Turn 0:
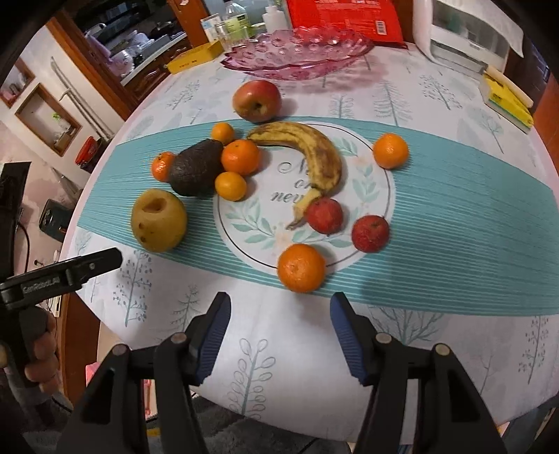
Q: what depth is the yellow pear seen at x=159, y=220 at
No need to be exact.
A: 7 inches
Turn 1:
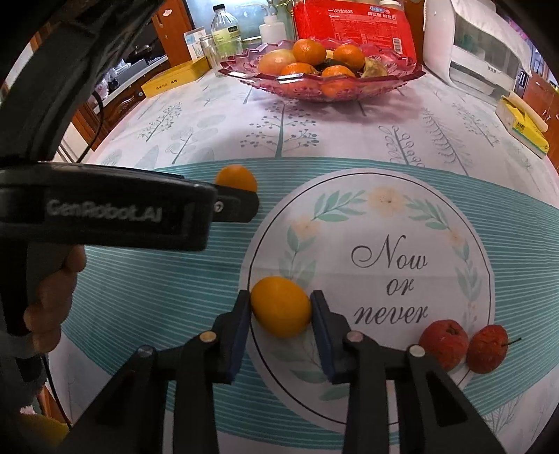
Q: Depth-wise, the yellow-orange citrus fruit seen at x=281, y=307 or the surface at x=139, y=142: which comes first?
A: the yellow-orange citrus fruit seen at x=281, y=307
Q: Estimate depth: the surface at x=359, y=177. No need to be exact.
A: 7 inches
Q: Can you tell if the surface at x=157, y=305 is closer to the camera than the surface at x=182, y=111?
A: yes
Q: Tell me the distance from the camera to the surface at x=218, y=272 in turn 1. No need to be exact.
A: 6 inches
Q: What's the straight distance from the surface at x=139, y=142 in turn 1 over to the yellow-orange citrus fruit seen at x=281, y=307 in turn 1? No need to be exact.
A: 14 inches
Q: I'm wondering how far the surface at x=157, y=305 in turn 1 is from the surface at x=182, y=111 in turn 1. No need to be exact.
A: 13 inches
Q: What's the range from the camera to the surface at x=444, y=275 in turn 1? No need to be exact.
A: 5 inches
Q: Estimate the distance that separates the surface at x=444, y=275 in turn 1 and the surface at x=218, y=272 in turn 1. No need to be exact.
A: 7 inches
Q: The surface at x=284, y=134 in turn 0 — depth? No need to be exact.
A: 9 inches
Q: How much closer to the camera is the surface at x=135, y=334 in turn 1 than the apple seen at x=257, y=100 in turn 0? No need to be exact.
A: 4 inches
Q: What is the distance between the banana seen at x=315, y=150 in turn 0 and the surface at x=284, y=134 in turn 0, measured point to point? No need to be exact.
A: 2 inches
